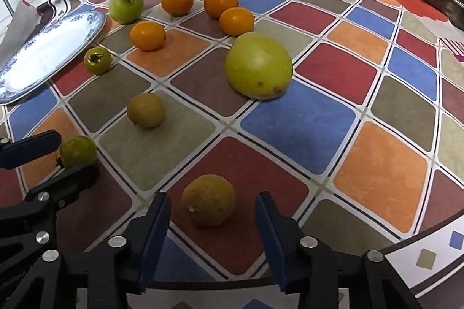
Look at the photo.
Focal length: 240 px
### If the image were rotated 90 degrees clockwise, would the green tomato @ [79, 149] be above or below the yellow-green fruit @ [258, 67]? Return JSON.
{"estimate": "above"}

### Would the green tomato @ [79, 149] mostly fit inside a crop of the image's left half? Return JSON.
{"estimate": "yes"}

